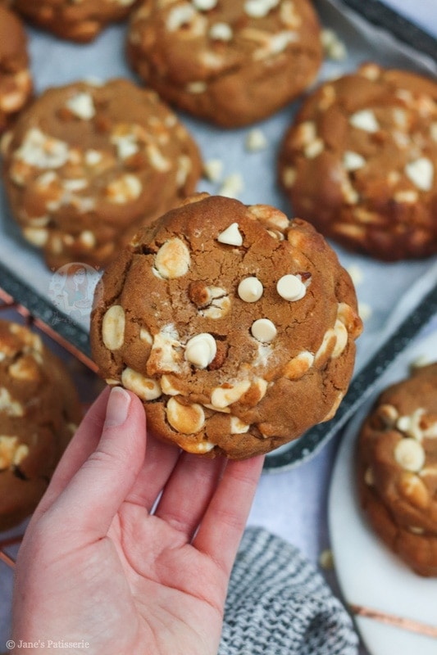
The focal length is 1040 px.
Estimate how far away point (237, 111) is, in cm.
57.2
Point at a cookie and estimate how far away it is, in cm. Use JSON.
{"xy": [228, 326], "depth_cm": 39.0}
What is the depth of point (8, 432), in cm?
47.8
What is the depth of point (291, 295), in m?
0.383
